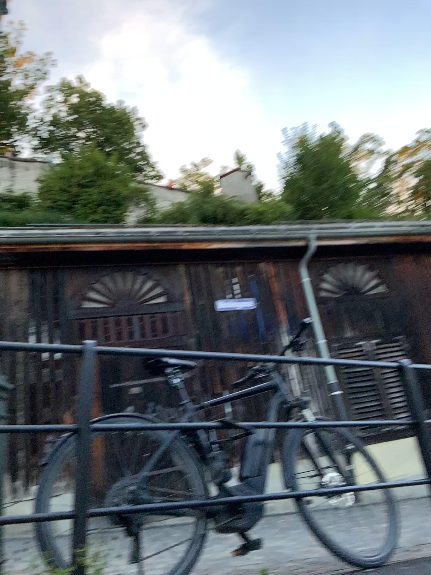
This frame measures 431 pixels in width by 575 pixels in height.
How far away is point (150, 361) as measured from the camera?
2416 mm

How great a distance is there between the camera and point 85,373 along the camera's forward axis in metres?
1.93

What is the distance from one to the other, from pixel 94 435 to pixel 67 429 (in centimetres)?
18

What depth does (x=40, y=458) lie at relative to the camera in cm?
176

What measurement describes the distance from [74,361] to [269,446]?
40.5 inches

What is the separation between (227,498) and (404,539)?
1082 millimetres

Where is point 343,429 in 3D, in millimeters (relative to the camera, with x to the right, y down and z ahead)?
(643, 735, 2385)

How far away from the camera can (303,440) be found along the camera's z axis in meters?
2.32

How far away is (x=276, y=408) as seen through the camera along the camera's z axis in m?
2.53

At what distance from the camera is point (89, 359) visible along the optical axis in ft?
6.47

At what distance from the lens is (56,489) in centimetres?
175

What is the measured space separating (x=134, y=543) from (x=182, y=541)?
25 centimetres

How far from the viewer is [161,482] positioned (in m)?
2.02

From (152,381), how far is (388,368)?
1.39m

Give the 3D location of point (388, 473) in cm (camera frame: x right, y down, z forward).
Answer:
(94, 104, 260)

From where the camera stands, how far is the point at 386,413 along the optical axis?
8.69 ft

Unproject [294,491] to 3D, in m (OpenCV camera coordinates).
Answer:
(0.37, 0.98, 2.24)
